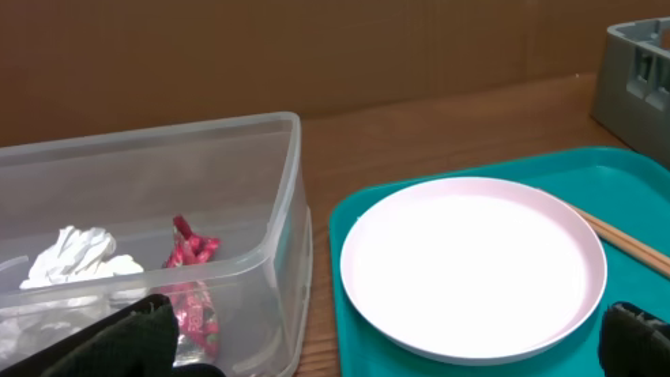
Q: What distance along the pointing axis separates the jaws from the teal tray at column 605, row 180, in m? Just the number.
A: 0.296
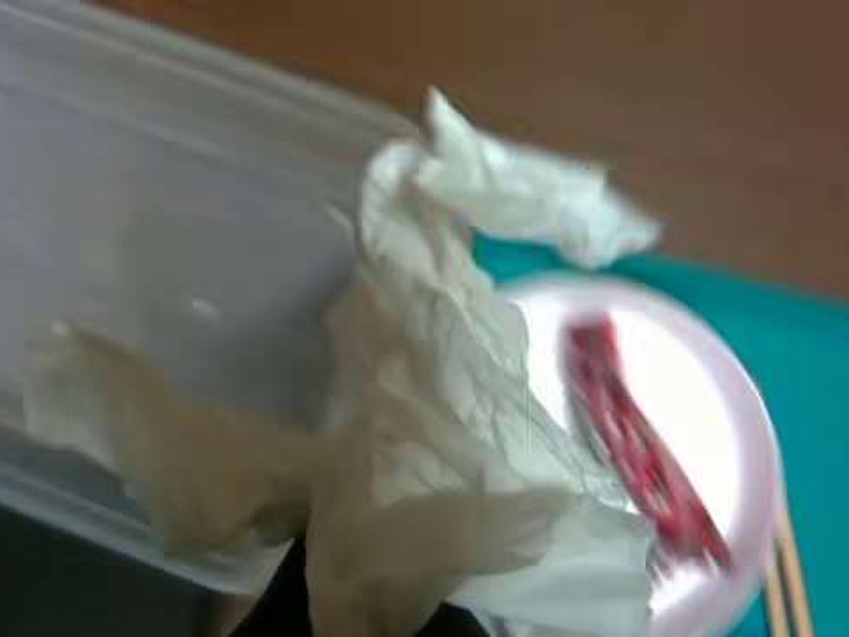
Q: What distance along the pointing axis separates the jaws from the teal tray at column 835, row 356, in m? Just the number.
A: 0.178
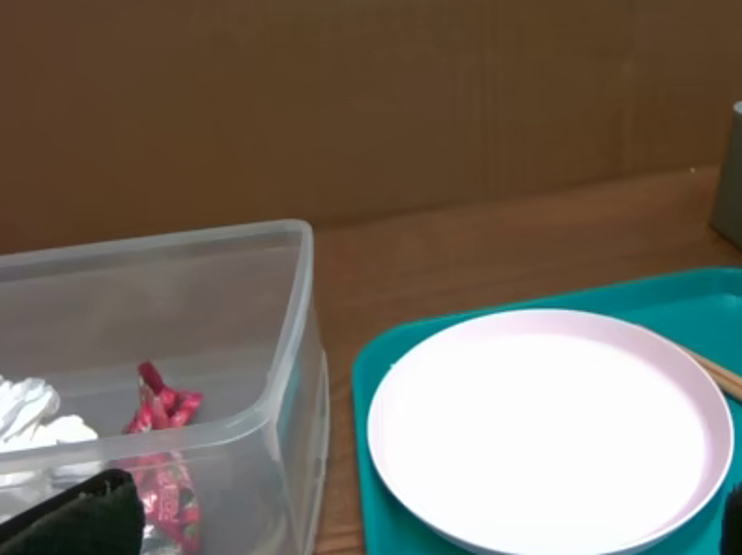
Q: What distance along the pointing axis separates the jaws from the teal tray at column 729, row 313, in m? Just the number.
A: 0.296
